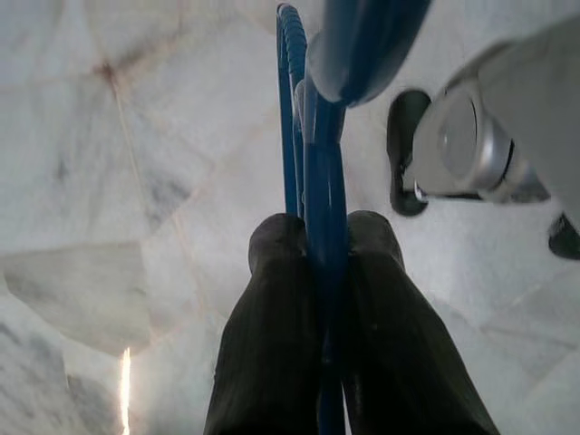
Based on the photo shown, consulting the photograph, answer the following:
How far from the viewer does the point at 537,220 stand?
22.44 inches

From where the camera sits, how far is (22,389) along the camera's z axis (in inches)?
31.42

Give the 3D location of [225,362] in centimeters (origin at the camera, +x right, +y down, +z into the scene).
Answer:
(-1.1, 2.4, 6.0)

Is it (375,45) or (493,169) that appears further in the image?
(493,169)

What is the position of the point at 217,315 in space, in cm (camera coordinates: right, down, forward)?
(-13.3, 18.0, 66.5)

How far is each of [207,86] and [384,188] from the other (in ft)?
1.097

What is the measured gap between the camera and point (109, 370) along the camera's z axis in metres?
0.734

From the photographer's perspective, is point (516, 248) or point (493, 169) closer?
point (493, 169)

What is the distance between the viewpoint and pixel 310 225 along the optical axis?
76mm

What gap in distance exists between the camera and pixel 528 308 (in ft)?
1.975

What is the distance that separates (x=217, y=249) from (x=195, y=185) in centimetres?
11.9

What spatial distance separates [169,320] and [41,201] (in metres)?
0.334

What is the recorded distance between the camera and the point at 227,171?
622 millimetres

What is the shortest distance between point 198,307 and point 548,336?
604 millimetres

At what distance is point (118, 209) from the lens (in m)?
0.669

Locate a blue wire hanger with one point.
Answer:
[314, 135]

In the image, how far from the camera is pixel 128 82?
617mm

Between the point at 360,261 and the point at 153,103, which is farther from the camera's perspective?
the point at 153,103
